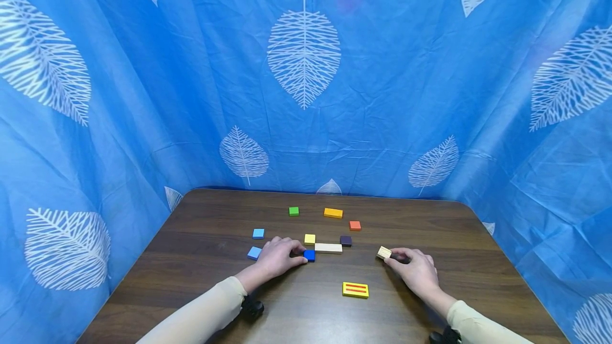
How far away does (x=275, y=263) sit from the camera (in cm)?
50.2

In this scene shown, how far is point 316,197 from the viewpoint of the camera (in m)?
0.787

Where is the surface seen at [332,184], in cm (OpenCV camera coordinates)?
(10.3, 5.1, 81.2)

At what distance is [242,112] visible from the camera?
61.1cm

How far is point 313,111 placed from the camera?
1.979 ft

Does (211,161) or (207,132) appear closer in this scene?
(207,132)

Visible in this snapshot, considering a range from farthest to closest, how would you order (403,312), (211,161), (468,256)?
(211,161), (468,256), (403,312)

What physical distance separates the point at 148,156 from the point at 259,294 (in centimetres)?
51.8

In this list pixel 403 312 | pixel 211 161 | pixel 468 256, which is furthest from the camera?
pixel 211 161

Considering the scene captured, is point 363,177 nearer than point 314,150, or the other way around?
point 314,150

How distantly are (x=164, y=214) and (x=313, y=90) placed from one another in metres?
0.606

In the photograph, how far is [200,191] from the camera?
773mm

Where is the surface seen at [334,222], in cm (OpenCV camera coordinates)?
(9.7, 17.6, 70.7)

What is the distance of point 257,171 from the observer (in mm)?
769

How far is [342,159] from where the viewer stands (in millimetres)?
732

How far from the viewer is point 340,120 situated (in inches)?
24.59

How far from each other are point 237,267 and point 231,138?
40.3cm

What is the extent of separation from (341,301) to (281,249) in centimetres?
18.9

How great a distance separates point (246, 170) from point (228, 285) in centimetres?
42.5

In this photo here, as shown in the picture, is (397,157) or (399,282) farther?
(397,157)

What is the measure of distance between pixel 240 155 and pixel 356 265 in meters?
0.496

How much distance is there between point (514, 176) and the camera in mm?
574

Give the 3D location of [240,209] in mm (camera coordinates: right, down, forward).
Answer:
(-205, 135, 728)
